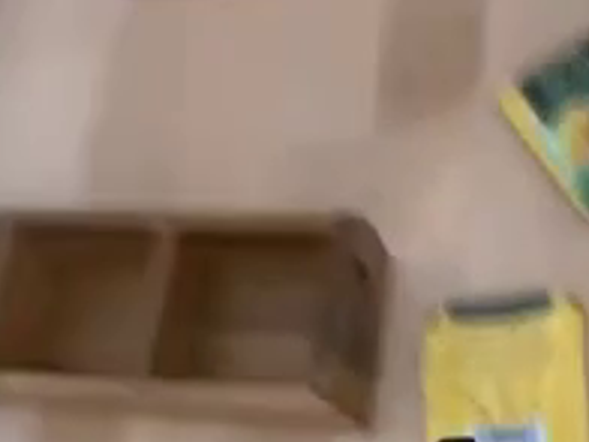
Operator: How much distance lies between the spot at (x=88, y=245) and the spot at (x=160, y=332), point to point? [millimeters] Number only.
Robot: 59
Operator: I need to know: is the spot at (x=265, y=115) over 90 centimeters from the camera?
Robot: no
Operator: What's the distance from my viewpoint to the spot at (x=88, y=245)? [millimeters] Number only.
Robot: 435
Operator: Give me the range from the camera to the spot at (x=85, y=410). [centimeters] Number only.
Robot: 43.1
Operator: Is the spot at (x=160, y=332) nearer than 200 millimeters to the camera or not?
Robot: no
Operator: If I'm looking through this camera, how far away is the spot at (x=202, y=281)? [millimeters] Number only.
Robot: 428
